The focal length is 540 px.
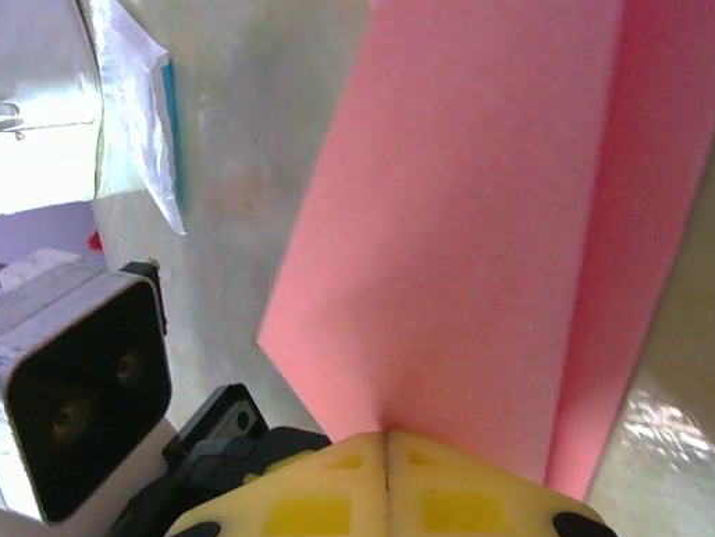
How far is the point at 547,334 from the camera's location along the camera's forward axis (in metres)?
0.094

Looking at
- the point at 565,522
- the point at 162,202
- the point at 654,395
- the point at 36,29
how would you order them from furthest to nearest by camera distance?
the point at 36,29 > the point at 162,202 > the point at 654,395 > the point at 565,522

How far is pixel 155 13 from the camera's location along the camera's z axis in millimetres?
253

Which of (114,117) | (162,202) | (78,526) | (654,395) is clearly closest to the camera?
(654,395)

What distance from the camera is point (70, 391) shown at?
112 millimetres

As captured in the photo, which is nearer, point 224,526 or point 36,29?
point 224,526

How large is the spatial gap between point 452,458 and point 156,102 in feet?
0.778

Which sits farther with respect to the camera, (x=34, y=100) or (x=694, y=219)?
(x=34, y=100)

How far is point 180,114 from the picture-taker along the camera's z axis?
0.849ft

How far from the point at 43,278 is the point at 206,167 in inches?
5.26

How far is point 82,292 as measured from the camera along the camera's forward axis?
0.118 metres

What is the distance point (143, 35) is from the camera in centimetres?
26.8

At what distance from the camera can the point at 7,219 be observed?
0.648 metres

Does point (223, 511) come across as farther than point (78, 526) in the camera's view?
No

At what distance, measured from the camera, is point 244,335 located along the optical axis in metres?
0.264

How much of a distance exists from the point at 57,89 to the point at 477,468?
16.42 inches

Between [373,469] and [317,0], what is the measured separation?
116mm

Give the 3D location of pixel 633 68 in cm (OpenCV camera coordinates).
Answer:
(3.9, -2.8, 7.3)

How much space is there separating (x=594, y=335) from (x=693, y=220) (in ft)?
0.084

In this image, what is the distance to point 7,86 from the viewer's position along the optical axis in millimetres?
368

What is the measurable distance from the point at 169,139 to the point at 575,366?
23.3cm

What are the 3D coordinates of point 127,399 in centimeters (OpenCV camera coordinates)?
(-5.4, 3.1, 13.0)

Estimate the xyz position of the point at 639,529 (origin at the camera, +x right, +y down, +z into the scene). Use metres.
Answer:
(0.051, 0.048, 0.098)
